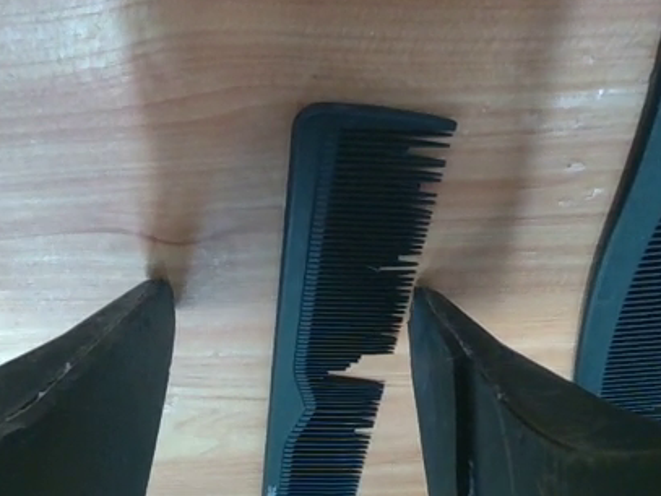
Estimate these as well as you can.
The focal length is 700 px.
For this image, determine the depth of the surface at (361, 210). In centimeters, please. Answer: 13.0
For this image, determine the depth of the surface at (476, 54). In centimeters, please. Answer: 10.7
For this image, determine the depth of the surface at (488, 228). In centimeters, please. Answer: 13.4
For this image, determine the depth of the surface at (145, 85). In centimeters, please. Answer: 11.1
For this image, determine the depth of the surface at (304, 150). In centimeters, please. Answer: 12.0
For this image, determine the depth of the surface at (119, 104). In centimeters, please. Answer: 11.4
